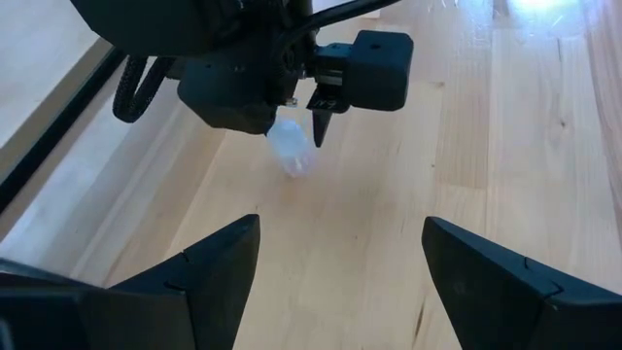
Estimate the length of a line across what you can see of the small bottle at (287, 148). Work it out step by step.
Physical span ≈ 3.2 cm
Edge pixels: (277, 156), (306, 136)
Span in the image = √((306 - 277)² + (156 - 136)²) = 35 px
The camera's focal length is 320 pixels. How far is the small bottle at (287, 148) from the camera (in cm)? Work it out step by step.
Distance = focal length × physical span / span in the image = 320 × 3.2 / 35 = 29.3 cm
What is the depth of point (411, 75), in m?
0.37
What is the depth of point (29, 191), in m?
0.39
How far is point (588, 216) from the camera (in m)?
0.26
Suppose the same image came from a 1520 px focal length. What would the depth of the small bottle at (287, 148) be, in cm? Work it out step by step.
Distance = focal length × physical span / span in the image = 1520 × 3.2 / 35 = 139.0 cm
